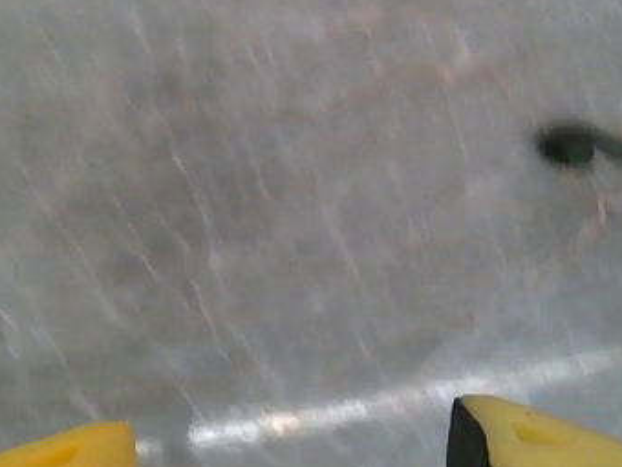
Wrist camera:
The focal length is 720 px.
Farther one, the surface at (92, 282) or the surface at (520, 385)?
The surface at (520, 385)
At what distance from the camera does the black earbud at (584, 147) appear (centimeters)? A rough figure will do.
Roughly 22 cm
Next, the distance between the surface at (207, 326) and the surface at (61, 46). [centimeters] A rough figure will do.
Roughly 9 cm
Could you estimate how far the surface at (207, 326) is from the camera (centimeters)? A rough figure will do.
Roughly 22 cm
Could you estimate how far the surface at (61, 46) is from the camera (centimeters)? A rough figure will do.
Roughly 19 cm
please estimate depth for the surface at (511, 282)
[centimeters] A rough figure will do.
Roughly 23 cm
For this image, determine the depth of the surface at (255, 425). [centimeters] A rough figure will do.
Roughly 23 cm
